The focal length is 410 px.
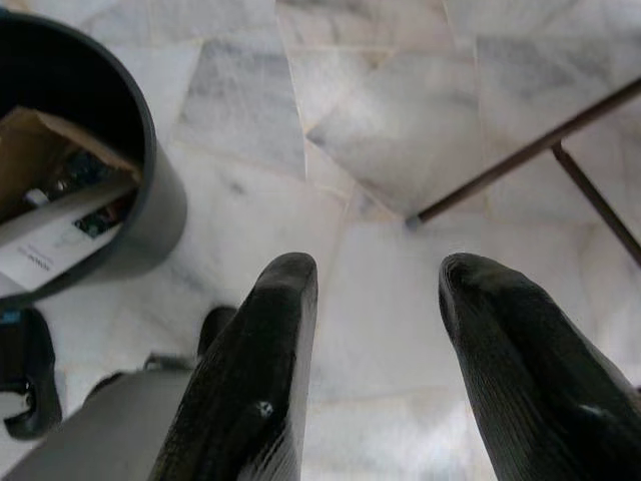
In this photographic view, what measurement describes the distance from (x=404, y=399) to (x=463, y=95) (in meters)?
0.550

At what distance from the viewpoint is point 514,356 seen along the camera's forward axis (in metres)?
0.062

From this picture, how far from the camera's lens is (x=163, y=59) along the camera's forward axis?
0.709 m

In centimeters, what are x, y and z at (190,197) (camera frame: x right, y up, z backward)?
(-21.5, 5.8, -67.9)

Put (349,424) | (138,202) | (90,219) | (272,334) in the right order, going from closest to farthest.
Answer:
(272,334) < (138,202) < (90,219) < (349,424)

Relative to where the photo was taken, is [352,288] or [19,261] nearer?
[19,261]

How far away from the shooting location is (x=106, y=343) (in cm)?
64.1

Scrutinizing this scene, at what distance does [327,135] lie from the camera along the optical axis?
0.714m

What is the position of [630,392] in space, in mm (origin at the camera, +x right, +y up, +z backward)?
(45, -23, -58)

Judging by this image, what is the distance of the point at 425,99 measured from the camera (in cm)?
73.8

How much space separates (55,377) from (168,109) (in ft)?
1.531

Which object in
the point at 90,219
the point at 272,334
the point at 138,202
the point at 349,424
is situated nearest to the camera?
the point at 272,334

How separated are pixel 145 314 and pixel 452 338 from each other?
0.645 metres

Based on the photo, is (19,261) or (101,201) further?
(101,201)

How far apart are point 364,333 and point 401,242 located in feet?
0.552

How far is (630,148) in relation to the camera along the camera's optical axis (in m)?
0.788

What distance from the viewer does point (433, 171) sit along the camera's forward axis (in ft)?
2.372

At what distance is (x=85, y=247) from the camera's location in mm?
510

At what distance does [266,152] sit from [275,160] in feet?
0.069

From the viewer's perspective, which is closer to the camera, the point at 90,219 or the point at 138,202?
the point at 138,202

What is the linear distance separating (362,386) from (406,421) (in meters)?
0.096

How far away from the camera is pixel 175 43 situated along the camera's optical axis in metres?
0.714

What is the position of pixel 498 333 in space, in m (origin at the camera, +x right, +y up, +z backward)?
(0.030, -0.017, -0.067)
